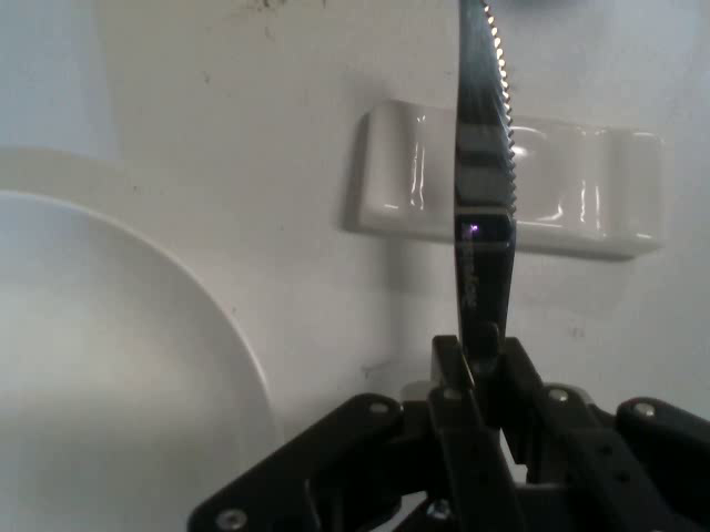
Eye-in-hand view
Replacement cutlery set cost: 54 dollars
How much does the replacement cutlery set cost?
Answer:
The replacement cutlery set costs 54 dollars.
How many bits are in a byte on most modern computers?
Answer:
Eight bits
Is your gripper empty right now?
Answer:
No, it's holding a knife
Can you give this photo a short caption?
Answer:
Robot gripper holding a serrated knife
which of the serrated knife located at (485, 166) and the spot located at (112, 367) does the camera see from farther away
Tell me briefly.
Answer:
The spot located at (112, 367) is more distant.
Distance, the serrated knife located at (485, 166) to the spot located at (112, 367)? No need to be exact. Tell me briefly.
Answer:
Straight line: 131 mm.
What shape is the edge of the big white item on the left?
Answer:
Curved, like part of a circle
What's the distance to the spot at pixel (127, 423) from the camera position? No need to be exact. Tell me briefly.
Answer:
Somewhere near 210 mm.
